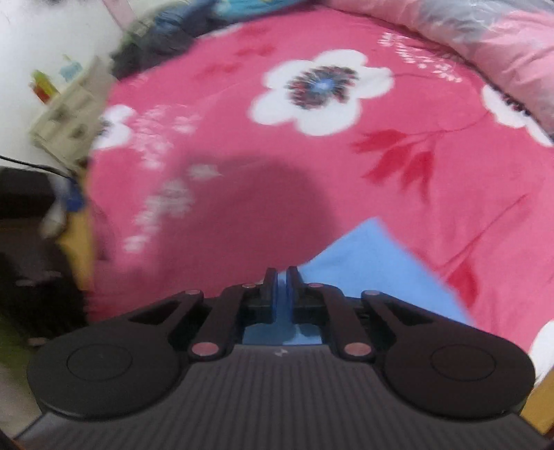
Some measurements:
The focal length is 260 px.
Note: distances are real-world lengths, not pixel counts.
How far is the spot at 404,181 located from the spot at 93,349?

~334 millimetres

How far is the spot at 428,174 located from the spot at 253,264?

~251 millimetres

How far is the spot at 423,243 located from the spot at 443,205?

~58 millimetres

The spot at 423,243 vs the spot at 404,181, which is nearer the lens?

the spot at 423,243

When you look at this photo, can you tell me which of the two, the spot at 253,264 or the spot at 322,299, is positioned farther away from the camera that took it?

the spot at 253,264

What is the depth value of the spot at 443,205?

~269 millimetres

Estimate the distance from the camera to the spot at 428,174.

~292 millimetres

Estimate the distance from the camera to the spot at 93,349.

~47 millimetres

